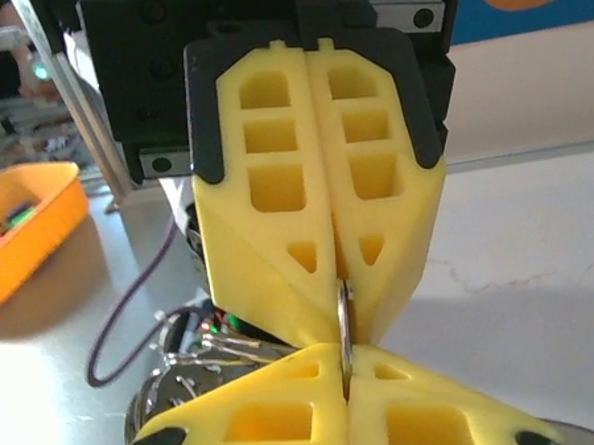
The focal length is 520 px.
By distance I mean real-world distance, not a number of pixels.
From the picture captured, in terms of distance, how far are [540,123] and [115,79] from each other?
0.700 meters

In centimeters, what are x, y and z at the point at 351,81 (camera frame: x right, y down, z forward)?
(1.3, -3.2, 11.6)

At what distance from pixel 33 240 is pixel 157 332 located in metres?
0.232

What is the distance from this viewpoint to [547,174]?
594mm

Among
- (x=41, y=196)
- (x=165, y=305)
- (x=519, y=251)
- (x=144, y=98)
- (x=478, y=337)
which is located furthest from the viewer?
(x=41, y=196)

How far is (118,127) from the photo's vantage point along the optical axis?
0.146 m

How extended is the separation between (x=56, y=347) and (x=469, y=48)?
0.592 meters

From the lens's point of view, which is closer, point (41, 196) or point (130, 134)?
point (130, 134)

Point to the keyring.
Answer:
(343,324)

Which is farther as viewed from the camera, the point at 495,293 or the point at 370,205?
the point at 495,293

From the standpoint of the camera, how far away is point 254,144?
108 millimetres

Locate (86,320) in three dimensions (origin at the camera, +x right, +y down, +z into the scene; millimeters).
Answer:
(-223, 103, 581)

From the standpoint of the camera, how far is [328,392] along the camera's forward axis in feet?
0.245

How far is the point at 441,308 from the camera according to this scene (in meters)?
0.476

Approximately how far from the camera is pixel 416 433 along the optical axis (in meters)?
0.074

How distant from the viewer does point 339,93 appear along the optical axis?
0.118 metres

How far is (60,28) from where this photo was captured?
0.455 metres

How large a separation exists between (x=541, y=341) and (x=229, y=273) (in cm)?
39.6
